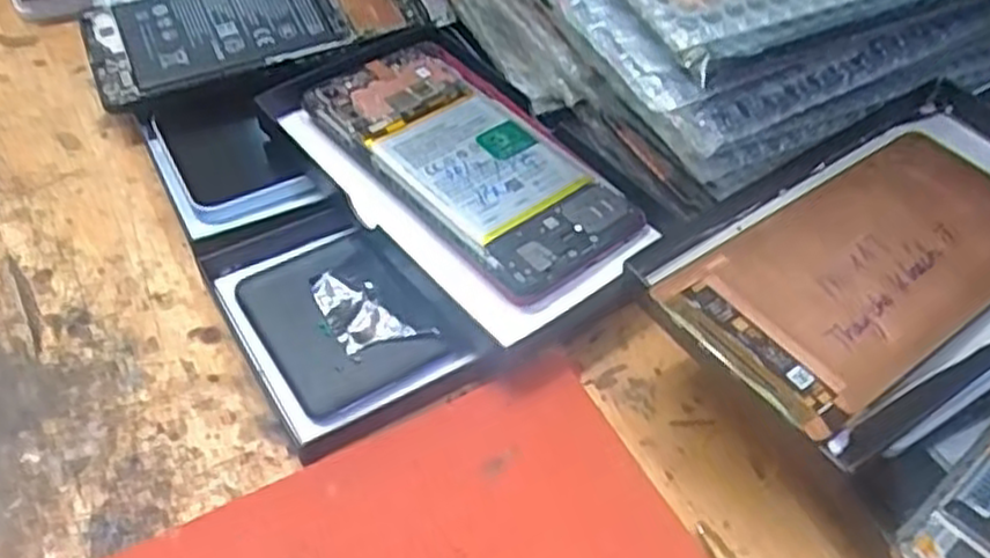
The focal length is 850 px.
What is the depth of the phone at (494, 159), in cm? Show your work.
Edge pixels: (363, 64), (589, 266)
Actual span parallel to the image plane ≈ 13.3 cm
Apparent span = sqrt((589 - 363)^2 + (266 - 64)^2) = 303 px
Depth = focal length * actual span / apparent span = 850 * 13.3 / 303 = 37.3 cm
